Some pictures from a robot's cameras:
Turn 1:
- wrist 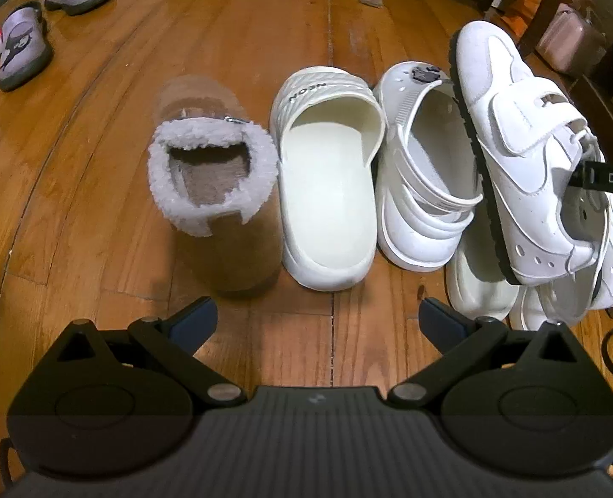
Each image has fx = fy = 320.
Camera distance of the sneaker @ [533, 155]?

About 18.1 centimeters.

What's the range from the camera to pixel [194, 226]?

About 18.9 centimeters.

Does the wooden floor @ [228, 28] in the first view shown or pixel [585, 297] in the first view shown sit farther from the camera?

The wooden floor @ [228, 28] in the first view shown.

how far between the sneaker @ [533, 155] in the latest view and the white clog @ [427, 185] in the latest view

About 8.9 centimeters.

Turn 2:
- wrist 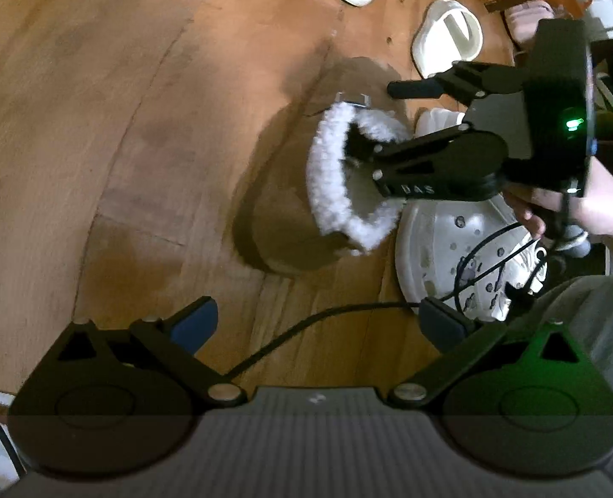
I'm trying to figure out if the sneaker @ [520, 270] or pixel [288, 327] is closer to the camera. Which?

Pixel [288, 327].

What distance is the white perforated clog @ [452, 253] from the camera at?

About 30.2 centimeters.

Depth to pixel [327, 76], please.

About 27.1 centimeters.

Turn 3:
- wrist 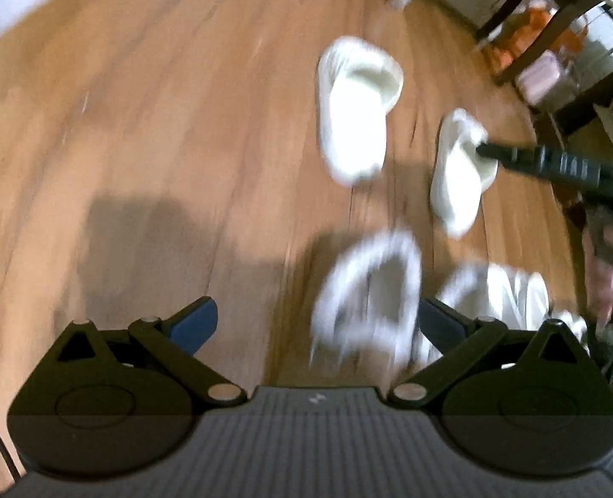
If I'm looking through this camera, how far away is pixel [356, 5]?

About 54.4 centimeters.

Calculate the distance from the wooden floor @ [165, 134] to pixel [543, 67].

About 114.7 centimeters.

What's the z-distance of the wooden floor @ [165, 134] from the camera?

About 29.5 centimeters.

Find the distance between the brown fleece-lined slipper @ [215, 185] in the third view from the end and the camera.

About 20.2 centimeters.

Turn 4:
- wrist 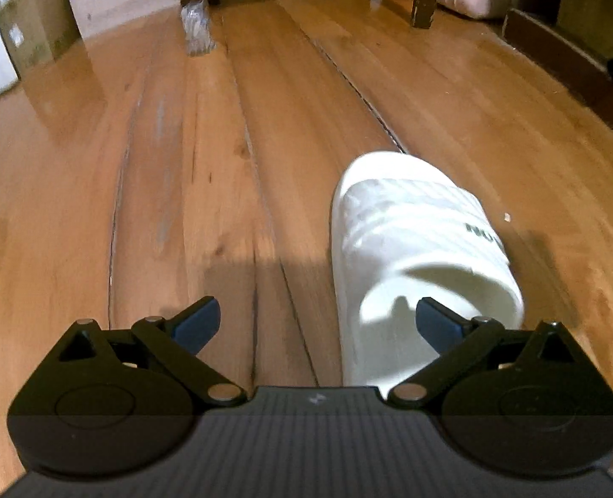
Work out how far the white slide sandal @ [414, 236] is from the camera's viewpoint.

About 13.7 centimeters.

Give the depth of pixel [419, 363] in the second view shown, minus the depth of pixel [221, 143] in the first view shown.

16.0 centimeters.

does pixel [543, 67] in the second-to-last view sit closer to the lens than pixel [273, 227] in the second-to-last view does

No.

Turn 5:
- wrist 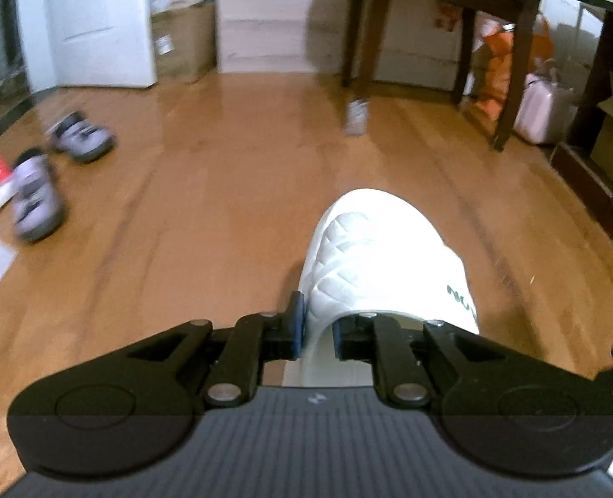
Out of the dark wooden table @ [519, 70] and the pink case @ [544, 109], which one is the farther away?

The pink case.

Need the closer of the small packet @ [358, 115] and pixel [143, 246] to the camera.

Pixel [143, 246].

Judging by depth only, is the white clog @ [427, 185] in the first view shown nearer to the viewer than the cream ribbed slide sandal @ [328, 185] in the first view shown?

Yes.

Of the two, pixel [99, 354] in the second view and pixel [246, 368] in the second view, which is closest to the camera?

Pixel [99, 354] in the second view.

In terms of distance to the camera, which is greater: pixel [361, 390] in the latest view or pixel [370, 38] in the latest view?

Pixel [370, 38] in the latest view.

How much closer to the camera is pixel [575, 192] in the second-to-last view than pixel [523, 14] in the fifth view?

19.4 centimeters.

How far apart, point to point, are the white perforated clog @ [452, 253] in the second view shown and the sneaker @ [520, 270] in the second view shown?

About 20.0 centimeters.

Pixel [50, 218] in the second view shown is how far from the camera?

About 15.3 centimeters.

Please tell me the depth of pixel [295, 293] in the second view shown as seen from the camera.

About 26.8 centimeters.

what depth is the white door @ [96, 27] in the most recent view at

About 74.1 centimeters.

